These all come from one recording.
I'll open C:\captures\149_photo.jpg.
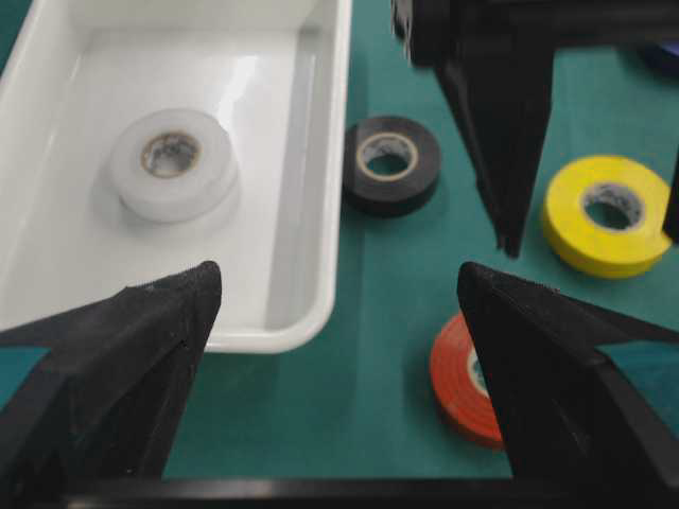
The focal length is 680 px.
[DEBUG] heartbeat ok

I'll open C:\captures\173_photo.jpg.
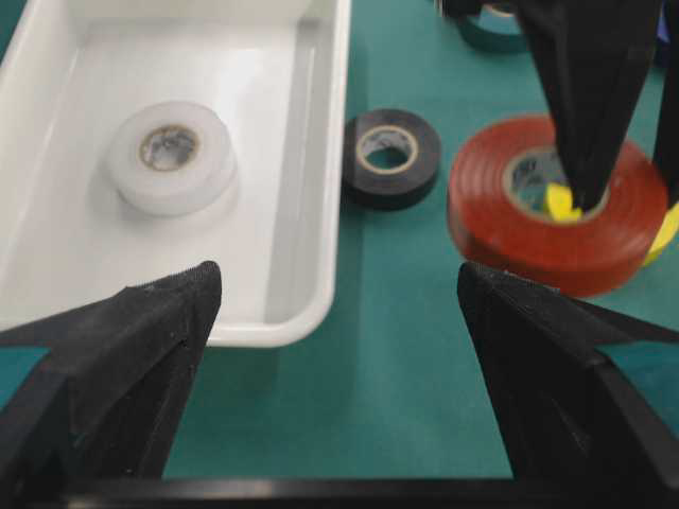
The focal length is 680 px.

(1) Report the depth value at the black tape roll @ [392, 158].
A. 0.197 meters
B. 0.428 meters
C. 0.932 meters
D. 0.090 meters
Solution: B
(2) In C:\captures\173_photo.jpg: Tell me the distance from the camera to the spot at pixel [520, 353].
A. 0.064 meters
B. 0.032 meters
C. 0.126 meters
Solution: C
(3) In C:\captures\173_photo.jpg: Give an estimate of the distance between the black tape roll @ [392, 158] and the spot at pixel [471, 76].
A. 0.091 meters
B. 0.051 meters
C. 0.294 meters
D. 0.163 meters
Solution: A
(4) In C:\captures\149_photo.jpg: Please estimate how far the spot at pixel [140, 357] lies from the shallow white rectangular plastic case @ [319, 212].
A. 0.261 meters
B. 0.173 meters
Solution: A
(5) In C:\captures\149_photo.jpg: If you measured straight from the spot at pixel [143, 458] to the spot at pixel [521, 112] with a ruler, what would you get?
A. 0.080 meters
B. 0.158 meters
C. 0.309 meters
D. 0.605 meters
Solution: B
